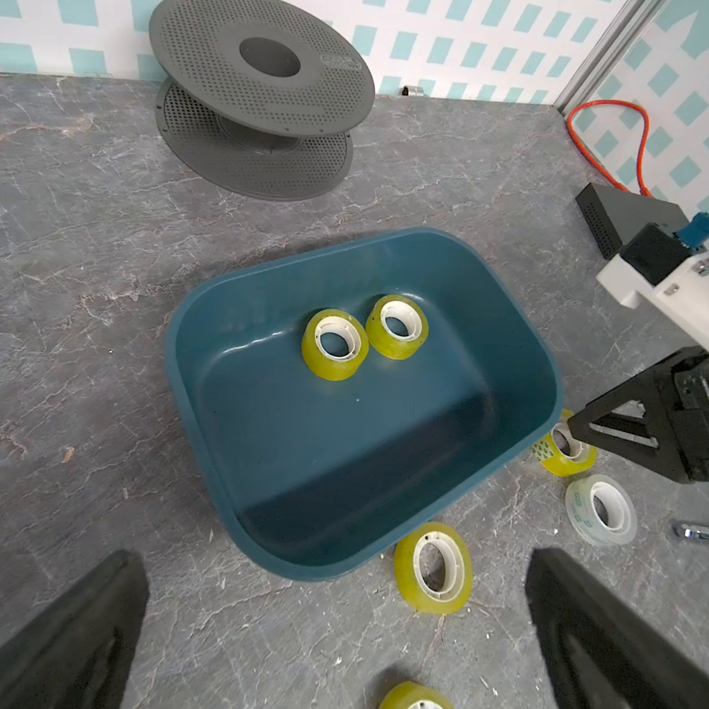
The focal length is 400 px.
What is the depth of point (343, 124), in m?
0.343
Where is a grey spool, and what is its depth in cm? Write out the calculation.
Pixel: (262, 166)
Edge pixels: (158, 123), (343, 178)
Size in the image = sqrt((343 - 158)^2 + (178 - 123)^2) = 193 px
Physical size: about 18.0 cm
Distance = focal length * physical size / size in the image = 400 * 18.0 / 193 = 37.3 cm
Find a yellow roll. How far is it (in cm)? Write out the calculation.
Pixel: (398, 307)
Edge pixels: (374, 307), (419, 347)
Size in the image = sqrt((419 - 374)^2 + (347 - 307)^2) = 60 px
Physical size: about 4.6 cm
Distance = focal length * physical size / size in the image = 400 * 4.6 / 60 = 30.7 cm
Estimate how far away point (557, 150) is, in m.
0.581
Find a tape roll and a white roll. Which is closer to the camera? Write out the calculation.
Tape roll: pixel (442, 602), depth: about 23.5 cm
White roll: pixel (614, 532), depth: about 29.4 cm
Depths: 23.5 < 29.4
Answer: tape roll
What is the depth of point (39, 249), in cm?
28.4
